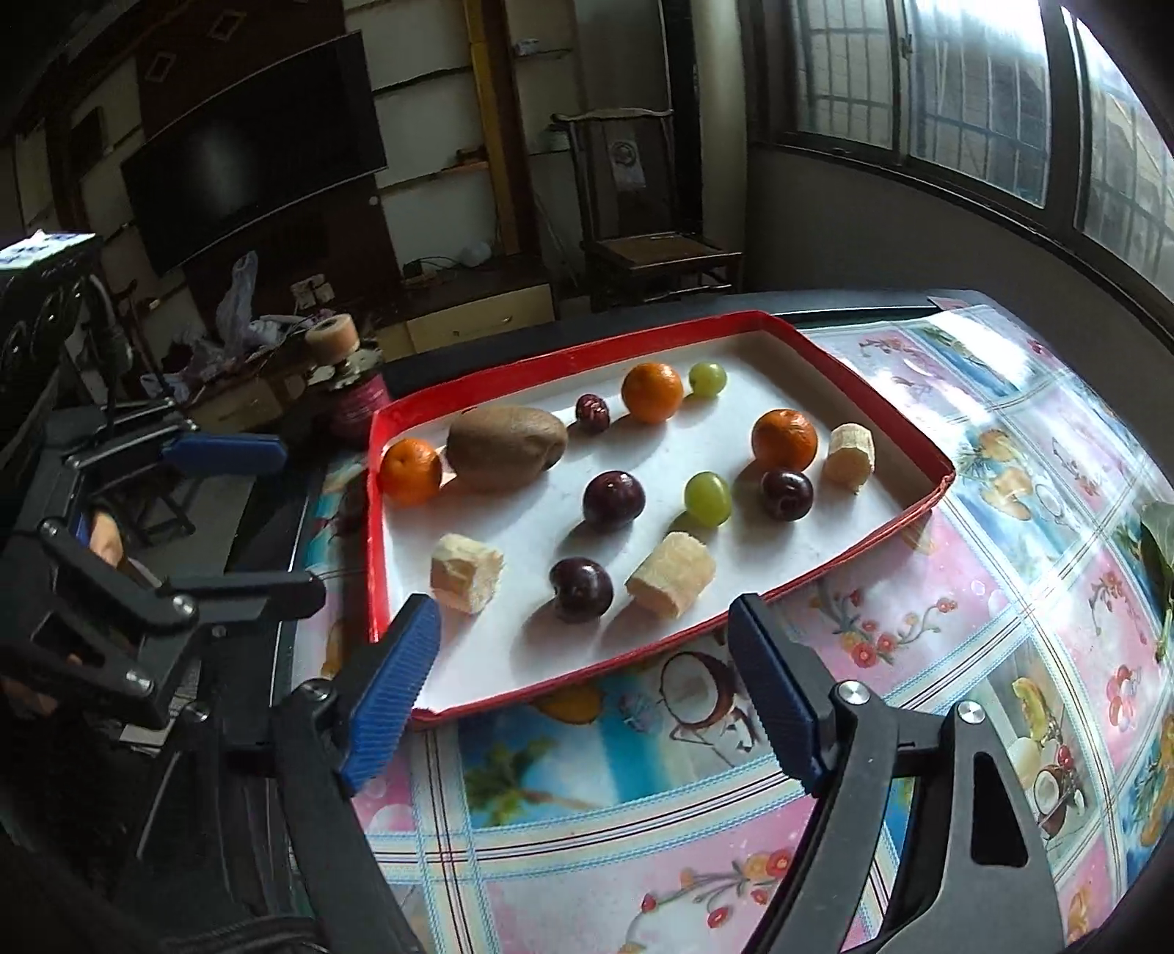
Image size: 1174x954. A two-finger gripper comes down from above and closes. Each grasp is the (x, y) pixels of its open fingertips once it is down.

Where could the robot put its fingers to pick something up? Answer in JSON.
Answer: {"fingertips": [[806, 449], [883, 486]]}

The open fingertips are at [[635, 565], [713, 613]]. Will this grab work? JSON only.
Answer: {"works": true}

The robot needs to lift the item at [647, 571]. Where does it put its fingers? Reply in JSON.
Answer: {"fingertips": [[629, 561], [717, 621]]}

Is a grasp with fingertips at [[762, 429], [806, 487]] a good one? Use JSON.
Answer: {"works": false, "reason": "misses"}

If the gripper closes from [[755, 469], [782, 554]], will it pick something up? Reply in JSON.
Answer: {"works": true}

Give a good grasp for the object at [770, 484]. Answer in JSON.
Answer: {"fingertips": [[736, 490], [825, 524]]}

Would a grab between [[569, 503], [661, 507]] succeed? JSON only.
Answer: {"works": true}

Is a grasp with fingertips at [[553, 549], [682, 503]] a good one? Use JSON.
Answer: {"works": false, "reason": "blocked"}

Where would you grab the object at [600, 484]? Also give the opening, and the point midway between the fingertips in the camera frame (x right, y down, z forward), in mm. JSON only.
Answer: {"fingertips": [[561, 498], [672, 528]], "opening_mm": 58, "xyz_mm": [16, 14, 217]}

